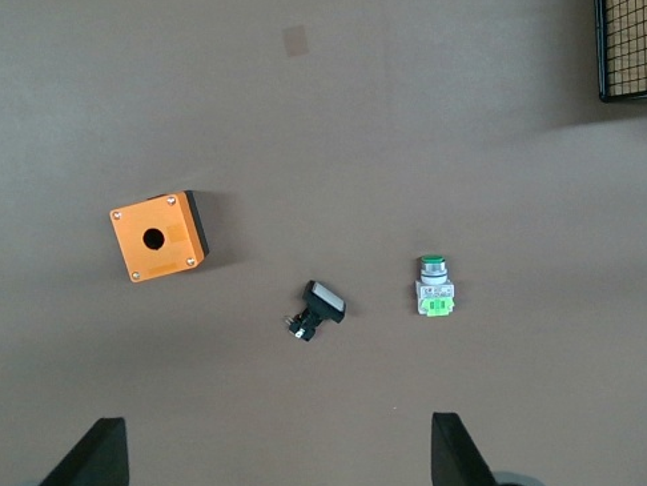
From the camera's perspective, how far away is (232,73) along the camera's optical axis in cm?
54.3

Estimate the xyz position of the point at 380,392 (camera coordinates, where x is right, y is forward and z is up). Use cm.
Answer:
(6.6, 61.3, -17.6)

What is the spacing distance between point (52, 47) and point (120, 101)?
3.53 inches

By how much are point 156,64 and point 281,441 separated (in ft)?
1.49

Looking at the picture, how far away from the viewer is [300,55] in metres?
0.54

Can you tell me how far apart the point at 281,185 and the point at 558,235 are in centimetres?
31.5

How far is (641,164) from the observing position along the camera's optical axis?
0.57m

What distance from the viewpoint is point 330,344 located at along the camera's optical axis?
60.1 cm

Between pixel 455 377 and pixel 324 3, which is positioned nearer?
pixel 324 3

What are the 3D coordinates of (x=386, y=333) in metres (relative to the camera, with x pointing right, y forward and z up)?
(0.073, 0.600, -0.104)

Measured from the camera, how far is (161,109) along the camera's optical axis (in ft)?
1.80

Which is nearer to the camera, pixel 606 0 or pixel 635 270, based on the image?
pixel 606 0

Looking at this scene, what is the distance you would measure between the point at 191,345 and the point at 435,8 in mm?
459

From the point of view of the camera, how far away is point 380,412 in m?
0.62

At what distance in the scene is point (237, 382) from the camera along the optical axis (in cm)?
60.7

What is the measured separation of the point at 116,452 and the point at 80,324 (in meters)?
0.50

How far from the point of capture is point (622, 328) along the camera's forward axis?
1.981 ft

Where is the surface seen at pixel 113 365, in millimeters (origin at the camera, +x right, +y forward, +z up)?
(-245, 600, -143)

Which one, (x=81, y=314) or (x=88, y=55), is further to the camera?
(x=81, y=314)

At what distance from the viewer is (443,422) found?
145 mm

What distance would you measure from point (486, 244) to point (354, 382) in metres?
0.22
